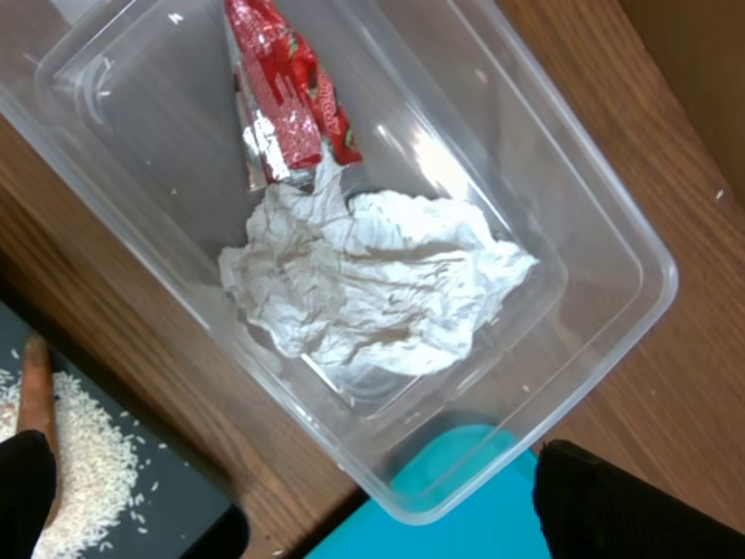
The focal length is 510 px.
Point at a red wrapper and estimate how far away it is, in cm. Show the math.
Position in the image: (292, 115)
Endpoints: (237, 98), (329, 80)
Apparent size = sqrt((329 - 237)^2 + (98 - 80)^2) = 94 px
Actual size: about 5.3 cm
Depth = focal length * actual size / apparent size = 510 * 5.3 / 94 = 28.8 cm
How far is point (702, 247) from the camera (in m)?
0.36
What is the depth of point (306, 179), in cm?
29.1
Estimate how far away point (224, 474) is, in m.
0.34
